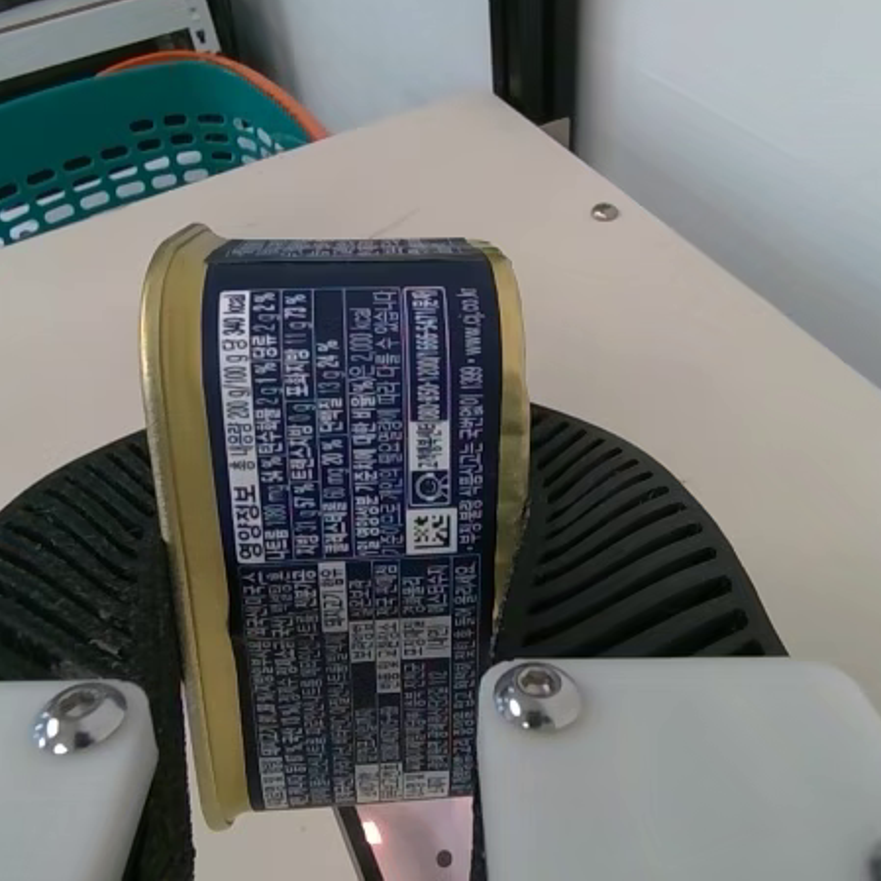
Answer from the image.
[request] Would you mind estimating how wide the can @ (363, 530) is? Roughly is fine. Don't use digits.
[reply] Forty-five millimetres
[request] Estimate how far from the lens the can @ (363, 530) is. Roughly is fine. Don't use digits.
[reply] Ninety-five millimetres
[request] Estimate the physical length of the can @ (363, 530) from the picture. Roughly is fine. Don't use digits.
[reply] Seventy-seven millimetres
